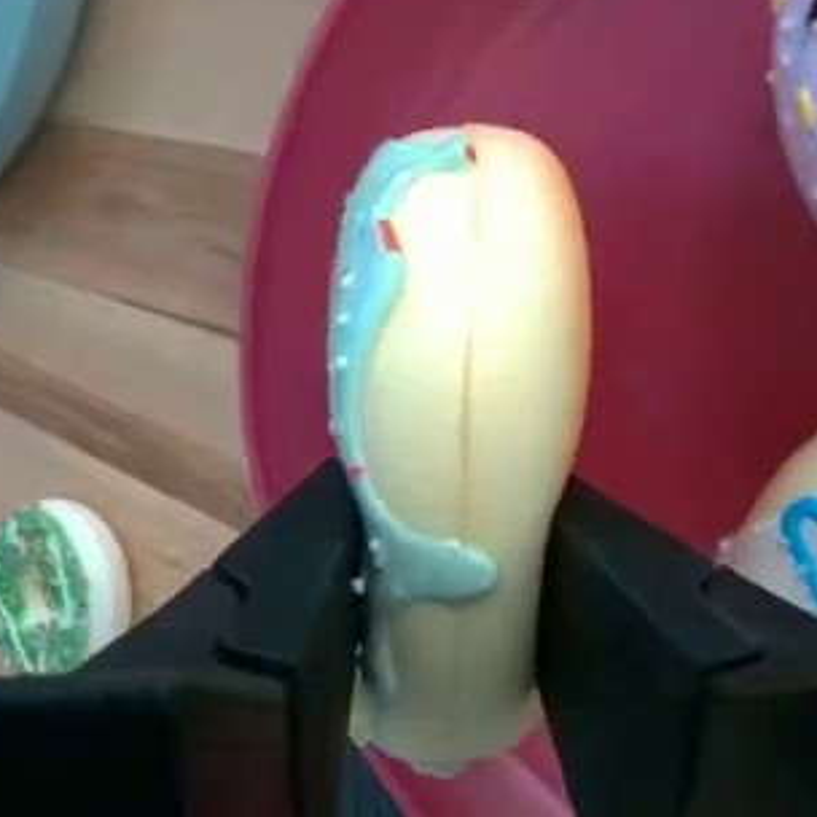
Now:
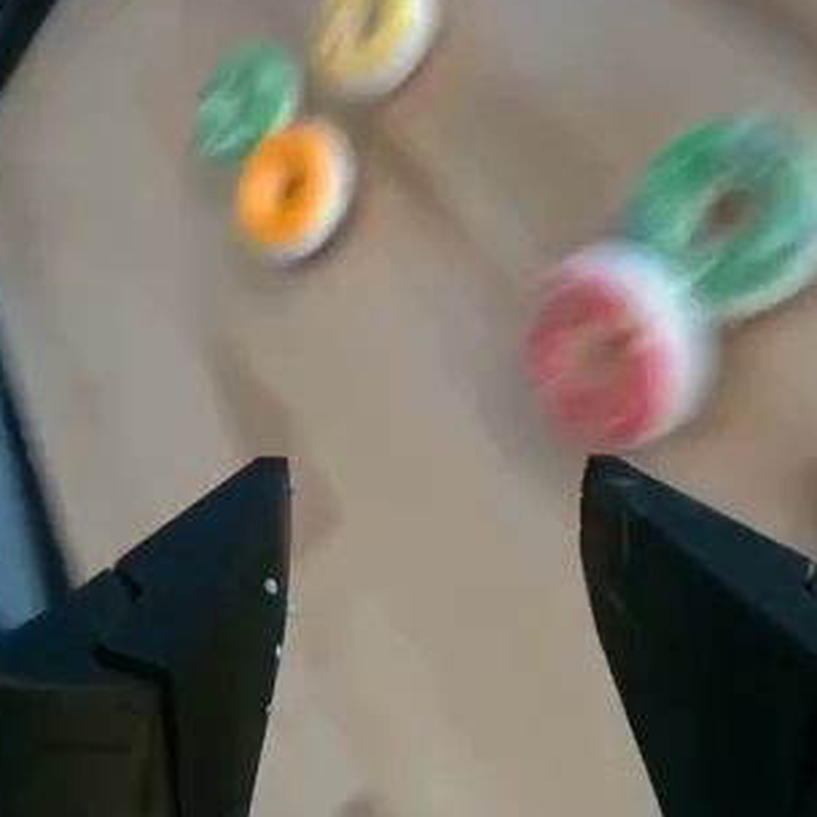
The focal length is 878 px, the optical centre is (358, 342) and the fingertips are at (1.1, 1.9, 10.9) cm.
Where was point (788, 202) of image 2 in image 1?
[62, 572]
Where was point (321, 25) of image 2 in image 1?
out of view
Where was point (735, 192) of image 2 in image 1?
[34, 576]
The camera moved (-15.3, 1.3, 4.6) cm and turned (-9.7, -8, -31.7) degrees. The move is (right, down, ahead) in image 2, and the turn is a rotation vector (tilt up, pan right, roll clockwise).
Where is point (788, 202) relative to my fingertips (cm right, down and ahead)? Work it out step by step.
Match in image 1: (62, 572)
Lens distortion: small
Corrected for the turn = (62, 572) rotated by (9.7, 8, 31.7) degrees = (158, 274)
Shift in x = 158 - 788 = -630 px
Pixels from centre = 158 - 358 = -200 px
Depth = (focal length * move right - pixels from centre * move ahead) / shift = (878 * (-15.3) - (-200) * 4.6) / (-630) = (-13433.4 - (-920)) / (-630) = -12513.4 / (-630) = 19.9 cm
Right of the camera = (x - centre x) * depth / focal length = (788 - 358) * 19.9 / 878 = 9.7 cm
Down from the camera = (y - centre y) * depth / focal length = (202 - 342) * 19.9 / 878 = -3.2 cm
From the fingertips = (right, down, depth) - fingertips = (9.7, -3.2, 19.9) - (1.1, 1.9, 10.9) = (8.6, -5.1, 9.0) cm
If I closed now, would that point be between the fingertips? no
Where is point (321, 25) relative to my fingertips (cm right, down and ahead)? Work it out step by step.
Match in image 1: out of view, so can't triangulate
Depth by eye: about 30.7 cm
Right of the camera = (x - centre x) * depth / focal length = (321 - 358) * 30.7 / 878 = -1.3 cm
Down from the camera = (y - centre y) * depth / focal length = (25 - 342) * 30.7 / 878 = -11.1 cm
From the fingertips = (right, down, depth) - fingertips = (-1.3, -11.1, 30.7) - (1.1, 1.9, 10.9) = (-2.4, -13.0, 19.8) cm
If I closed now, would that point be between the fingertips? no
